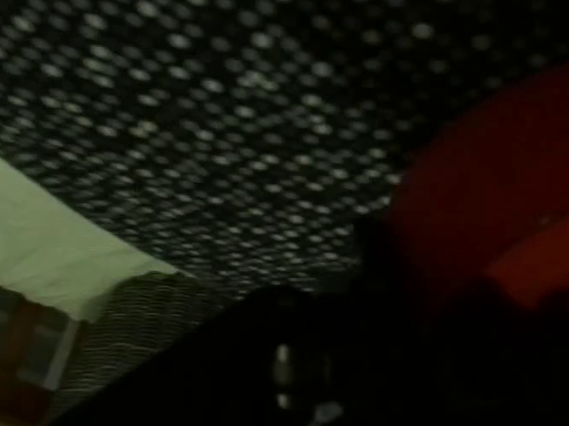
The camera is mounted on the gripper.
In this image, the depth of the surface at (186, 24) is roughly 0.165 meters.
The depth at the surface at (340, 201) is 0.212 meters.
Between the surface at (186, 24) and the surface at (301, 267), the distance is 0.126 meters.
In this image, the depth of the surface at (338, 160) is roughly 0.194 meters.
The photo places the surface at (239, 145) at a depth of 0.198 meters.
